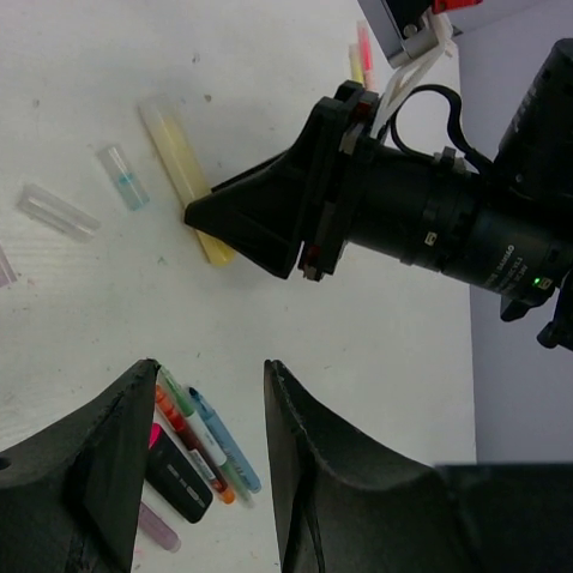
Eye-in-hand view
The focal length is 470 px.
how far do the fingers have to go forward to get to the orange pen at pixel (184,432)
5.2 centimetres in the pointing direction.
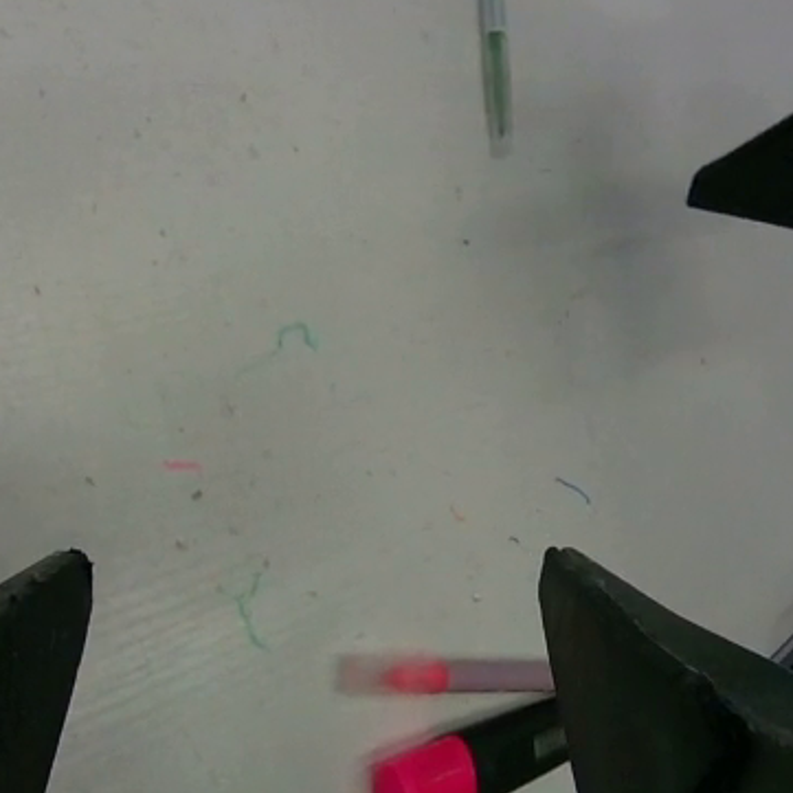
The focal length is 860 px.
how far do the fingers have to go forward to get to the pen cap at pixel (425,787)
1.5 centimetres in the pointing direction.
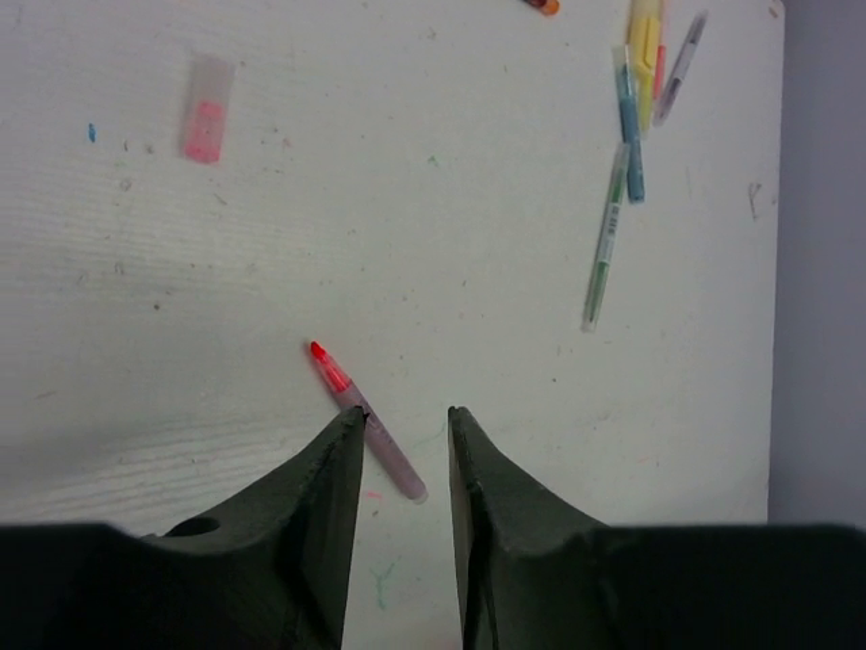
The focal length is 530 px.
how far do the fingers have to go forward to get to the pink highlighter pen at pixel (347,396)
6.1 centimetres in the pointing direction.
